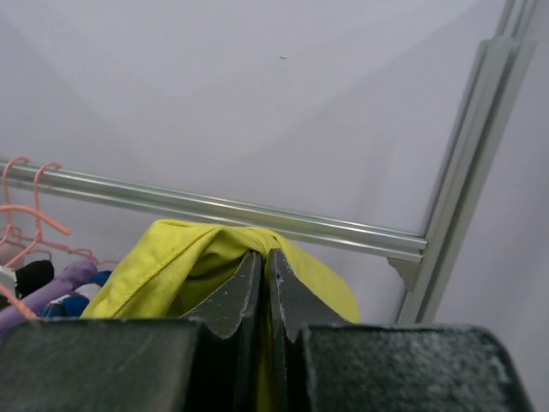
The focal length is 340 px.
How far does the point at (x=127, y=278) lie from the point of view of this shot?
That's 12.6 cm.

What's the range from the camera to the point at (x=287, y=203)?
Roughly 74.2 cm from the viewpoint.

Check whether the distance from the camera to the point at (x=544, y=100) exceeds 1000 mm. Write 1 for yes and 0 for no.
0

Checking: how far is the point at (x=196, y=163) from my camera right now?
The point at (x=196, y=163) sits about 73.2 cm away.

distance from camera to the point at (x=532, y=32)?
55.4 cm.

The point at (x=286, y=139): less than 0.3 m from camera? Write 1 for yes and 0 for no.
0

